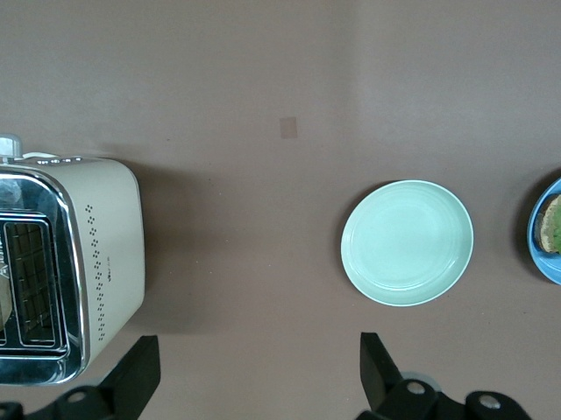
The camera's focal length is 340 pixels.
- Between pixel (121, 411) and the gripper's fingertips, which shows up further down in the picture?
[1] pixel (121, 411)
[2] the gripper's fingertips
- [1] pixel (121, 411)
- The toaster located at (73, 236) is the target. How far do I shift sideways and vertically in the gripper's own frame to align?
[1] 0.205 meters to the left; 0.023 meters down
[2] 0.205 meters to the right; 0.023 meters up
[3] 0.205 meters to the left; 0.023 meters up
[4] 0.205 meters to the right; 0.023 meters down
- [3] 0.205 meters to the left; 0.023 meters up
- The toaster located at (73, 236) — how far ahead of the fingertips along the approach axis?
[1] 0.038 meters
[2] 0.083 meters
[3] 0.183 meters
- [3] 0.183 meters
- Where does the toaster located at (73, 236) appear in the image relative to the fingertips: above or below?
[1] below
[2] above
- [2] above
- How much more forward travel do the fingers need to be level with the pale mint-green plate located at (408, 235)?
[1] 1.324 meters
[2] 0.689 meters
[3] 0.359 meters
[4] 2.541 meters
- [3] 0.359 meters
